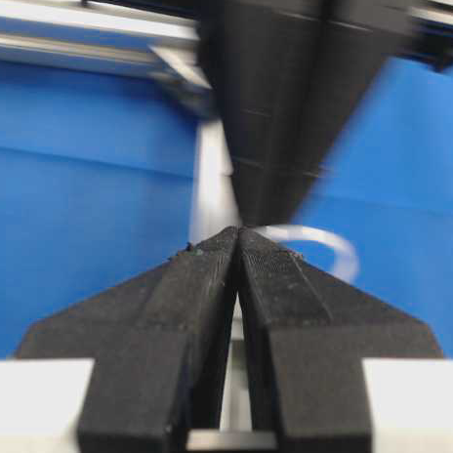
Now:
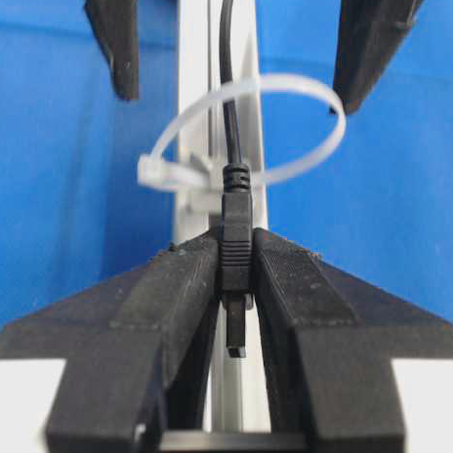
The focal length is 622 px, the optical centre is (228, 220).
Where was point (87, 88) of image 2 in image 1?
[120, 217]
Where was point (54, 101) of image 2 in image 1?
[90, 228]
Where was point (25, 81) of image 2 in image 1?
[65, 210]
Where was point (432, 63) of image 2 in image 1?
[428, 199]
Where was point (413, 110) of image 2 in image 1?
[411, 243]
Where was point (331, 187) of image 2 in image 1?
hidden
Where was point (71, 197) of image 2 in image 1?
hidden
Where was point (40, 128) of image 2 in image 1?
[77, 253]
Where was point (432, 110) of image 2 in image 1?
[429, 243]
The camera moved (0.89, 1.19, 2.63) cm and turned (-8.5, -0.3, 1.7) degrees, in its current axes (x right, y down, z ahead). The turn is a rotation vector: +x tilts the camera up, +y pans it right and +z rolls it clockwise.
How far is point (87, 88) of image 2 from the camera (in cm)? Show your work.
In image 1: (120, 217)
Lens distortion: small
Without the rotation = (120, 217) rotated by (8.5, 0.3, -1.7) degrees = (121, 127)
Shift in y = 127 - 88 = 39 px
Pixels from centre = 127 - 220 = -93 px
Depth = (focal length * move down - pixels from centre * move ahead) / shift = (622 * 1.19 - (-93) * 2.63) / 39 = (740.18 - (-244.59)) / 39 = 984.77 / 39 = 25.3 cm
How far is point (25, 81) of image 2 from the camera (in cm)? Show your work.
In image 1: (65, 210)
Lens distortion: small
Without the rotation = (65, 210) rotated by (8.5, 0.3, -1.7) degrees = (65, 122)
Shift in y = 122 - 81 = 41 px
Pixels from centre = 122 - 220 = -98 px
Depth = (focal length * move down - pixels from centre * move ahead) / shift = (622 * 1.19 - (-98) * 2.63) / 41 = (740.18 - (-257.74)) / 41 = 997.92 / 41 = 24.3 cm
